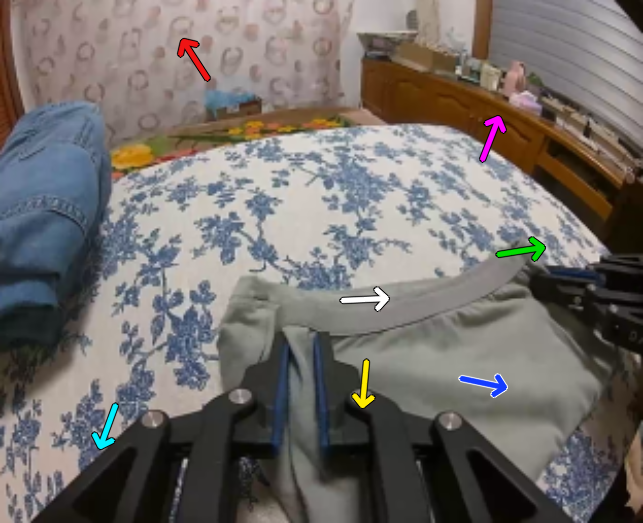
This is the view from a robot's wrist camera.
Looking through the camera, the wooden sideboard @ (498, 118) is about 1.105 meters away.
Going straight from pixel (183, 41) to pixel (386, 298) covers 1.999 meters.
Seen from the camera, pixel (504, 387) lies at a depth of 0.123 meters.
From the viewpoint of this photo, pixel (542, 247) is 0.218 meters away.
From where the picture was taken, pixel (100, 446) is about 0.092 meters away.
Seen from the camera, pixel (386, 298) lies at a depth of 0.164 meters.
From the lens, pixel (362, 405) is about 0.073 meters away.
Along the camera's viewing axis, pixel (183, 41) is 1.261 meters out.
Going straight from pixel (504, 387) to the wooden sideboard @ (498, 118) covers 1.478 meters.
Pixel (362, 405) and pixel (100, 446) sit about 0.138 meters from each other.
